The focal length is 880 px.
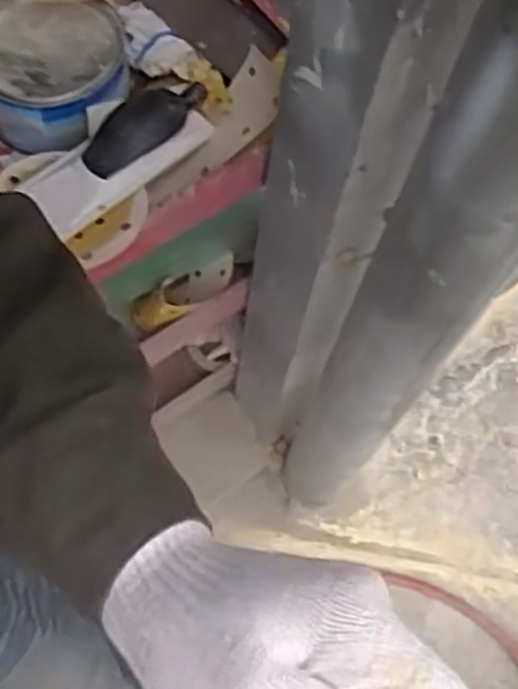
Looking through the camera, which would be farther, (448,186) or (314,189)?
(314,189)

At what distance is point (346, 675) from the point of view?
11.43 inches

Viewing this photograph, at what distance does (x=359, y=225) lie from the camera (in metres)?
0.806

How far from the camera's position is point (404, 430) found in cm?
158.6

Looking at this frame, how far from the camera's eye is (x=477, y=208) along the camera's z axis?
577 mm

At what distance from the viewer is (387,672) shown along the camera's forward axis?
28.8 centimetres

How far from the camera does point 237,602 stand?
0.977 feet

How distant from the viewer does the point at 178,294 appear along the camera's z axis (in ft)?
3.792

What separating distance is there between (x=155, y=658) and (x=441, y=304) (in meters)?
0.466

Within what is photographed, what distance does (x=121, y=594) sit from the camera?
0.321 meters

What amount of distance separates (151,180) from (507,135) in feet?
1.389

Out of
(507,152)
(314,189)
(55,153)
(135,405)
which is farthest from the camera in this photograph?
(55,153)

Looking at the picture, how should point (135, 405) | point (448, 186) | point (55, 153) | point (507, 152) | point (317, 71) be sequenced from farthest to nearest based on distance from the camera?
point (55, 153), point (317, 71), point (448, 186), point (507, 152), point (135, 405)

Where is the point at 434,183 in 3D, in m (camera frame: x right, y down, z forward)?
(0.119, -0.110, 0.593)

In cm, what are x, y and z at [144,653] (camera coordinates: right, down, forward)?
(-3.9, 10.3, 30.8)

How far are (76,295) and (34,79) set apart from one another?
0.492 m

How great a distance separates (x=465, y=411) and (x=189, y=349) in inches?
20.81

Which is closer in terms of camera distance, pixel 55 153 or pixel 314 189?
pixel 314 189

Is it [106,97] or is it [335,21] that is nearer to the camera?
[335,21]

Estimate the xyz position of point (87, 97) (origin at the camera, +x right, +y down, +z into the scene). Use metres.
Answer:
(-0.163, -0.235, 0.812)

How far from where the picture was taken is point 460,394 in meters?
1.603

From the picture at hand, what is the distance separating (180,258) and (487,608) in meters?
0.774

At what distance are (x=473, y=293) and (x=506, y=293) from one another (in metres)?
1.061
